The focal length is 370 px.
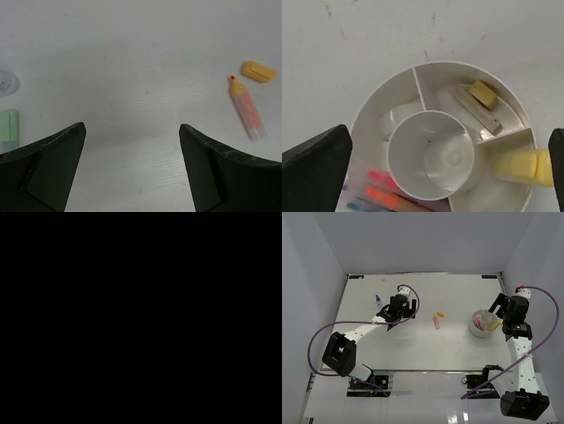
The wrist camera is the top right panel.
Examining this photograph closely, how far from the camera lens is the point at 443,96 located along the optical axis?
0.354 metres

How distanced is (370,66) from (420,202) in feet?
0.575

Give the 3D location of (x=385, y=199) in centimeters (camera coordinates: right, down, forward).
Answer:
(-2.8, 7.0, 28.4)

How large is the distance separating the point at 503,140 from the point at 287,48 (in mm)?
287

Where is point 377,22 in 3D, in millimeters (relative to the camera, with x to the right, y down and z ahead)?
(-50, -93, 421)

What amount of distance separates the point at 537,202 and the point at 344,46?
10.39 inches

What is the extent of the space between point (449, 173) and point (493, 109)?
2.82 inches

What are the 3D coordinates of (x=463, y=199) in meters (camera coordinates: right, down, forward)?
(0.036, 0.080, 0.322)

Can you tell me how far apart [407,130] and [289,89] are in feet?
0.679

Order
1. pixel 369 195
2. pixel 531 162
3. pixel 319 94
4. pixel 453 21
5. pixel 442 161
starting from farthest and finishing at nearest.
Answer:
1. pixel 319 94
2. pixel 453 21
3. pixel 442 161
4. pixel 369 195
5. pixel 531 162

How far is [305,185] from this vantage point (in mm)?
115

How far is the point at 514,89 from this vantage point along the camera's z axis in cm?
36.8

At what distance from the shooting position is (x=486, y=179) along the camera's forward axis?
1.102ft

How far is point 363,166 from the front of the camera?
0.914 ft

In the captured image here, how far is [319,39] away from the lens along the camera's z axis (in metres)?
0.436

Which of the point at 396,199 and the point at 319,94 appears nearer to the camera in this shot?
the point at 396,199

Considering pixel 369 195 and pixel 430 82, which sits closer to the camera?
pixel 369 195

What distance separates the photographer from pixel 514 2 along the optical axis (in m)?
0.384

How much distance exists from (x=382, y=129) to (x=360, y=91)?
0.096m

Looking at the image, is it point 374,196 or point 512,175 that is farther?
point 374,196

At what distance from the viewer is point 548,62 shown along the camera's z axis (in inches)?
14.31

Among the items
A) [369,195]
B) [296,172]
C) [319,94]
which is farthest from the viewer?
[319,94]

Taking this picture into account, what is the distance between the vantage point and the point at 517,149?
0.286 meters
